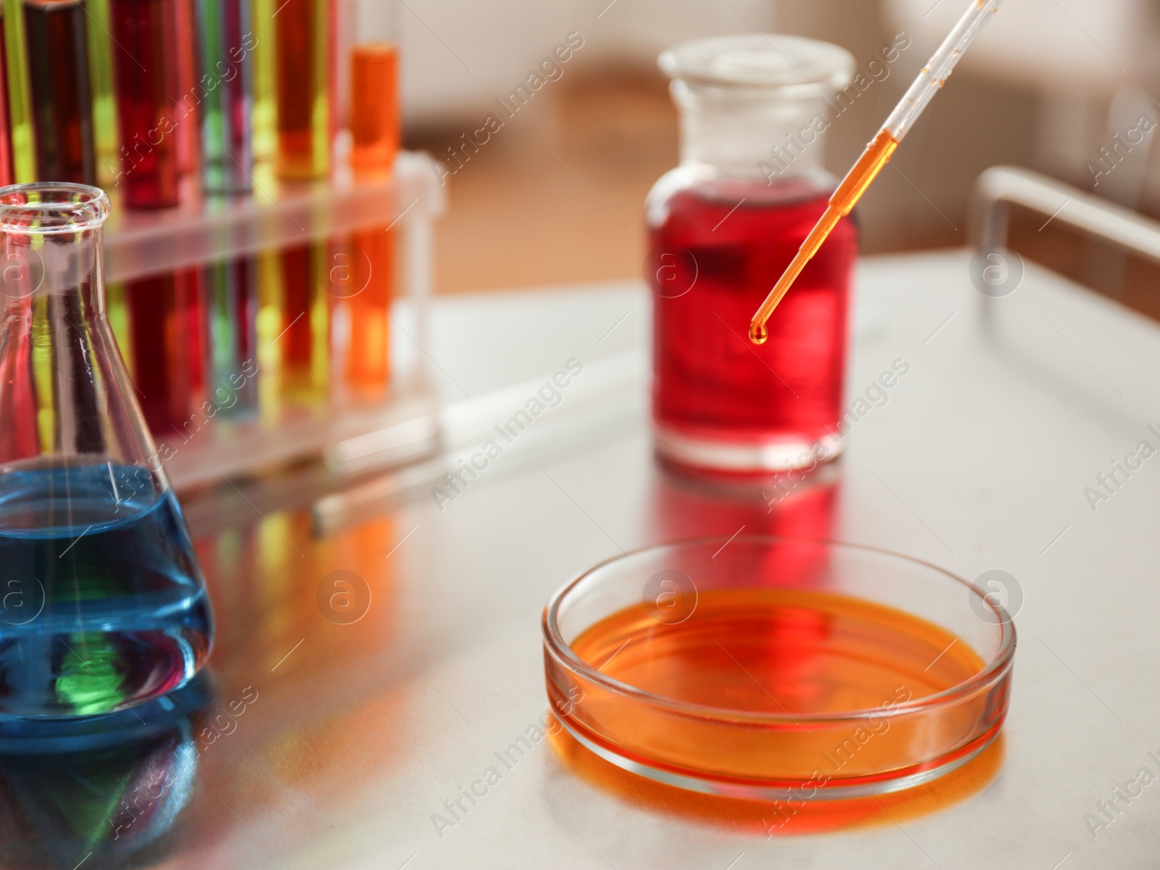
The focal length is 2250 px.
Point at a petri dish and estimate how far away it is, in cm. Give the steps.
Position in the image: (779, 665)
Opposite edges: (544, 658), (1010, 677)
Apparent span = sqrt((1010 - 544)^2 + (677 - 658)^2) = 466 px
Real span: about 11.5 cm
Depth = focal length * real span / apparent span = 2250 * 11.5 / 466 = 55.5 cm
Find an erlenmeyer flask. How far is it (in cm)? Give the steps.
Position in the image: (55, 497)
Opposite edges: (47, 183), (63, 712)
Apparent span = sqrt((63 - 47)^2 + (712 - 183)^2) = 529 px
Real span: about 12.5 cm
Depth = focal length * real span / apparent span = 2250 * 12.5 / 529 = 53.2 cm
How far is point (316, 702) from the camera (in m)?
0.552
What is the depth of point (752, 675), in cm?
55.4
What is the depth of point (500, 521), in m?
0.649
